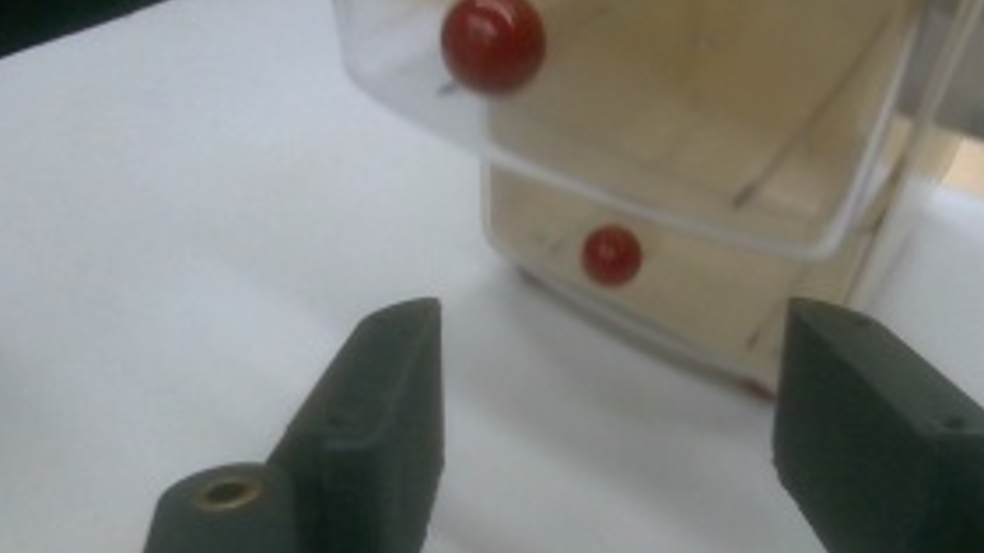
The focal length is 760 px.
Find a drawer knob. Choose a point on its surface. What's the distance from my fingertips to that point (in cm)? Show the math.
Where the fingertips would meet: pixel (605, 348), depth ≈ 11.2 cm
Drawer knob: pixel (611, 253), depth ≈ 20.8 cm
Forward = object depth - fingertip depth = 20.8 - 11.2 = 9.6 cm
Right of the fingertips ≈ 0.9 cm
Down from the fingertips ≈ -2.0 cm
Straight-line distance = sqrt(forward^2 + right^2 + down^2) = sqrt(9.6^2 + 0.9^2 + (-2.0)^2) = 9.8 cm
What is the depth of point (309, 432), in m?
0.071
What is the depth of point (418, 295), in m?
0.280
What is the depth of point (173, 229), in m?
0.301
